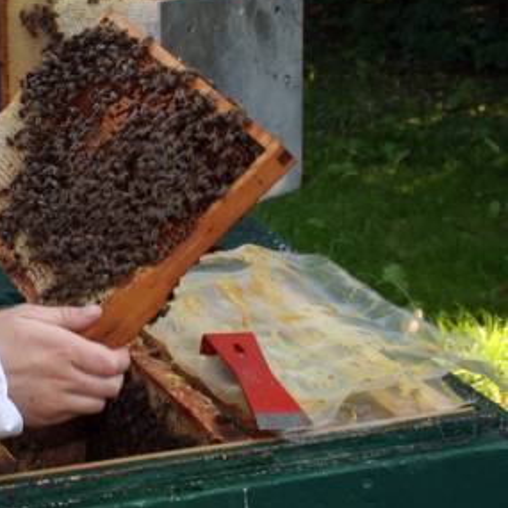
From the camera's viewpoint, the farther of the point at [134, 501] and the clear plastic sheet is the clear plastic sheet.
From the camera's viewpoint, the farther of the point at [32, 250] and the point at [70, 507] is the point at [32, 250].
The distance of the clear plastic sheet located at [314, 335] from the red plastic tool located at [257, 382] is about 22 centimeters.
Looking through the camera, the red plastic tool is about 193 centimeters away.
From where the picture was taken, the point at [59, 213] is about 203 centimeters away.
